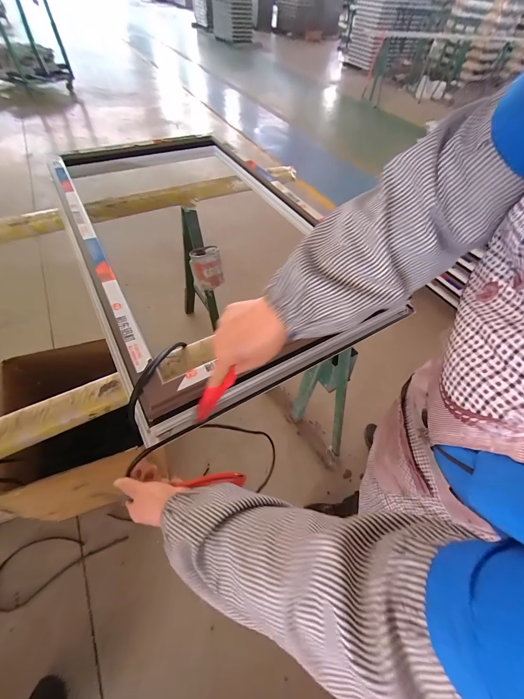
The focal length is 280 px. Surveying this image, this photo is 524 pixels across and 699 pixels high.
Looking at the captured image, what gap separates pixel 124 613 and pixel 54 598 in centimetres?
23.5

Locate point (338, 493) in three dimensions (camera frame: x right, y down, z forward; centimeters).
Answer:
(32.7, 61.3, 117.1)

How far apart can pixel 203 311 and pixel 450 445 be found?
167.3 cm

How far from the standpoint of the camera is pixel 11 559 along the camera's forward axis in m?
0.974

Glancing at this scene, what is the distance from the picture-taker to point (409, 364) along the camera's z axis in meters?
1.550

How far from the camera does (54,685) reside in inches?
32.48

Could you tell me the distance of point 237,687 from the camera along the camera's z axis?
924 millimetres

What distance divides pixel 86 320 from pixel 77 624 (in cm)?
188.7

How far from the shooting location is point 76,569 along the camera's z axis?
980mm

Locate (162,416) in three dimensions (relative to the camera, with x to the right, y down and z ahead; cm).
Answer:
(-14.4, 9.8, 40.0)

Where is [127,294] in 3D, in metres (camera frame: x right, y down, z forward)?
(-0.721, -0.292, 1.474)

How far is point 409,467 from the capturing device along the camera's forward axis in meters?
0.392

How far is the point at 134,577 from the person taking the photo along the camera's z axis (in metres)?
0.983

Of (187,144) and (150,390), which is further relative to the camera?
(187,144)

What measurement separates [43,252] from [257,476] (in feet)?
6.246

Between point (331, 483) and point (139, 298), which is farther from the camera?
point (139, 298)

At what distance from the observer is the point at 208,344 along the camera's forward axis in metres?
0.547

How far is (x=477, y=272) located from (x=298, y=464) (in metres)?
1.171

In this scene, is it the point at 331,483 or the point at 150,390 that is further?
the point at 331,483

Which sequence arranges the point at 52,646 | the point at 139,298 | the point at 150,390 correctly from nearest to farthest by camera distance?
1. the point at 150,390
2. the point at 52,646
3. the point at 139,298

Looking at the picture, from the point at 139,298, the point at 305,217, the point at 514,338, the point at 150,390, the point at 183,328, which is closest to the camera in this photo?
the point at 514,338

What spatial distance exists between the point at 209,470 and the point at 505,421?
1225 mm

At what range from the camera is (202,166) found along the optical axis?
1.068 meters
